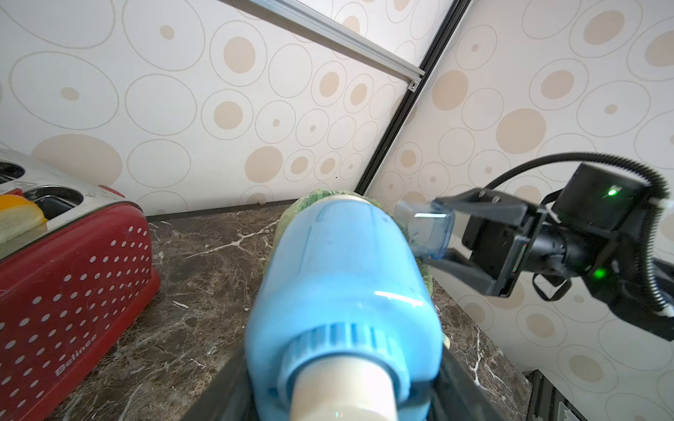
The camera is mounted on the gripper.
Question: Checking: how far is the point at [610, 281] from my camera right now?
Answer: 0.259 m

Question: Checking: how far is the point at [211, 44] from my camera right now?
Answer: 0.421 m

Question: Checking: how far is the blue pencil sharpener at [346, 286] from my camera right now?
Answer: 0.064 m

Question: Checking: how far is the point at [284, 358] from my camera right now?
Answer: 0.064 m

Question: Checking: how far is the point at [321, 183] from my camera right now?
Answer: 0.842 m

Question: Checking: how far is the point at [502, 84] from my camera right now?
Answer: 0.638 m

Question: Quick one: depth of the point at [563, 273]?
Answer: 0.277 m

